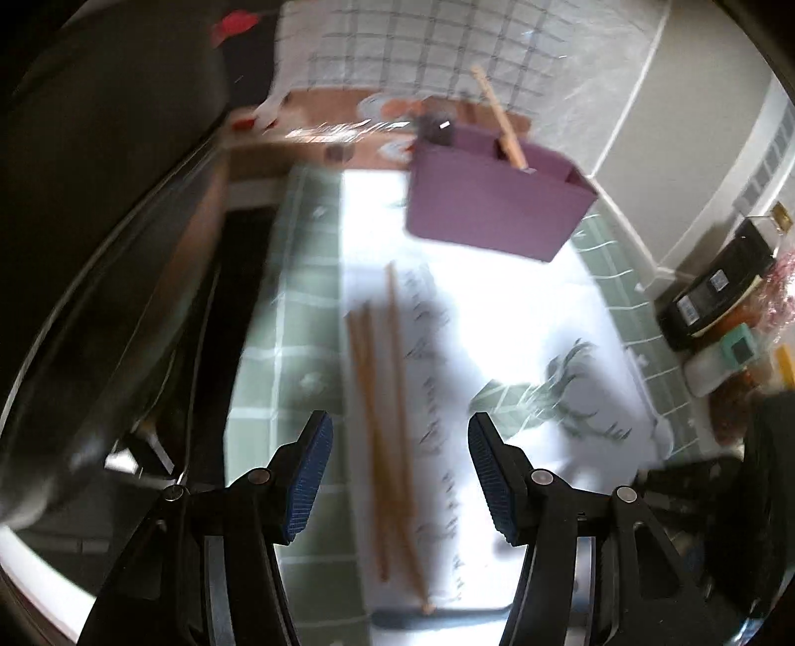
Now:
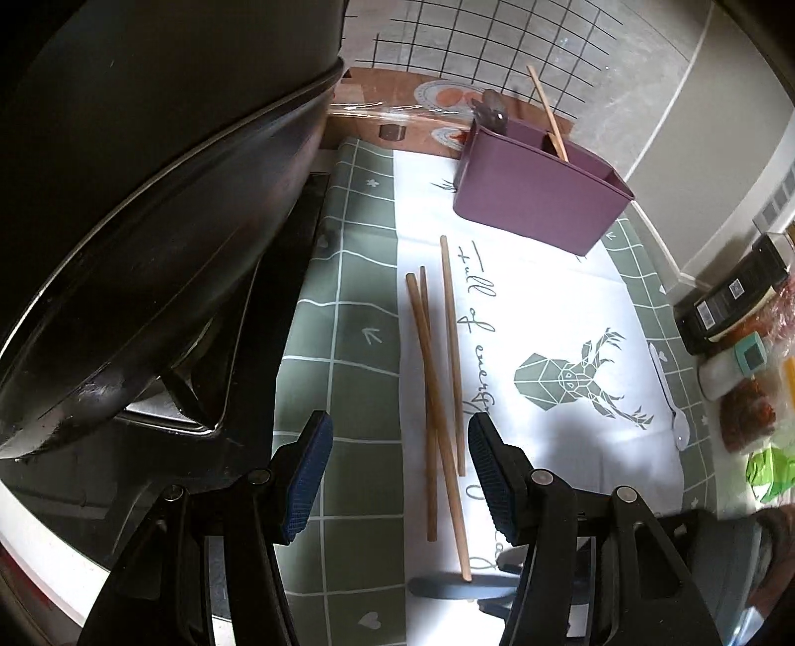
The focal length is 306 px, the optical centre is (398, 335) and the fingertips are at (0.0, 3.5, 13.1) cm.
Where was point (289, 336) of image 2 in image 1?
[235, 391]
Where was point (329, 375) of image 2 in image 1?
[271, 430]
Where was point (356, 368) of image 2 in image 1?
[299, 417]
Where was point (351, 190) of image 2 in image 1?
[296, 222]
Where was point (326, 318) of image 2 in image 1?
[269, 370]
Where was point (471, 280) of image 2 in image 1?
[422, 307]
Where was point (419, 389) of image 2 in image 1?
[364, 431]
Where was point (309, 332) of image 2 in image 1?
[253, 385]
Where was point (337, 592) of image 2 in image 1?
[301, 624]
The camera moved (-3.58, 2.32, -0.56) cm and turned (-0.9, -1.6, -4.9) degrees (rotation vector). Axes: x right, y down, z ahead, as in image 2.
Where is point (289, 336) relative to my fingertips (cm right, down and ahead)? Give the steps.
Same point in image 1: (235, 391)
Lens distortion: too large to triangulate
Estimated depth: about 19.0 cm
Right of the camera: about -7.1 cm
Down from the camera: about 0.1 cm
Offset = (right, down, depth) - fingertips = (-7.1, 0.1, 19.0) - (0.0, 3.5, 13.1) = (-7.1, -3.4, 5.9) cm
Would closing now pinch that exact spot? no
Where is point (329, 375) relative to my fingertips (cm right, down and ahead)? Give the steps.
Same point in image 1: (271, 430)
Lens distortion: too large to triangulate
Estimated depth: about 18.2 cm
Right of the camera: about -4.2 cm
Down from the camera: about 2.5 cm
Offset = (right, down, depth) - fingertips = (-4.2, 2.5, 18.2) - (0.0, 3.5, 13.1) = (-4.2, -1.0, 5.1) cm
Would closing now pinch that exact spot? no
